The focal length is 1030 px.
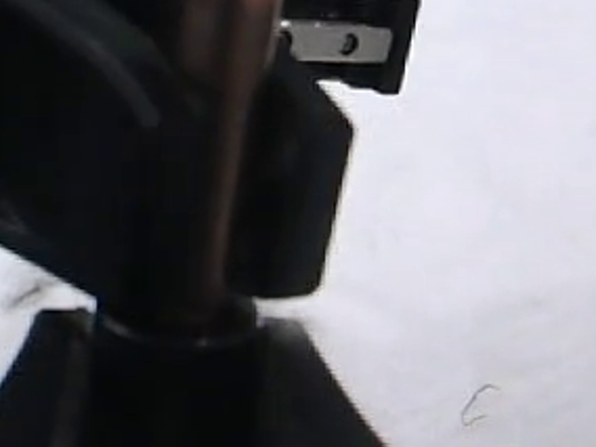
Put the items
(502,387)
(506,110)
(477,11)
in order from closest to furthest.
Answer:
(502,387) < (506,110) < (477,11)

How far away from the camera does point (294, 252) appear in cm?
10.6

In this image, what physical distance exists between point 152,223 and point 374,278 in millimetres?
276

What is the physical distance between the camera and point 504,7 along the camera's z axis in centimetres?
49.0

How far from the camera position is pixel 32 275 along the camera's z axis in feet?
1.432

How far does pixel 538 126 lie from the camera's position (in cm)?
41.2

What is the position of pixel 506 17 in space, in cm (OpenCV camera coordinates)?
(9.5, -9.5, 48.3)

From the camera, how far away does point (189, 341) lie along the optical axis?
105 mm

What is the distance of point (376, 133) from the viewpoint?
443 mm

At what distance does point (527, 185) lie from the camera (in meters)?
0.388

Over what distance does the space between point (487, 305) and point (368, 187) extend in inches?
3.34

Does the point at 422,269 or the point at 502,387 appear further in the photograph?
the point at 422,269

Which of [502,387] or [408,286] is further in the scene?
[408,286]

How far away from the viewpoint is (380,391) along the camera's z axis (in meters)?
0.333

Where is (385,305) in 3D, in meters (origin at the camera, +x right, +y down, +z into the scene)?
(0.029, 0.027, 0.362)

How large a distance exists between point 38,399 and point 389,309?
0.269m

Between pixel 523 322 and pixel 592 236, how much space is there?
0.043 meters

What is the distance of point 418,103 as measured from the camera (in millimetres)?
450

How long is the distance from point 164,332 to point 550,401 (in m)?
0.226

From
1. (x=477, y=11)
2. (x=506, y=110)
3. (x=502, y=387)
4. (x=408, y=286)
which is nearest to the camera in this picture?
(x=502, y=387)

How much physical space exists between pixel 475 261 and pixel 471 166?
0.054 m

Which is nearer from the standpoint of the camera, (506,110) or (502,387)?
(502,387)

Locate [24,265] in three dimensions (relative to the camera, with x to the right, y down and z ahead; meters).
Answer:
(-0.120, 0.019, 0.444)
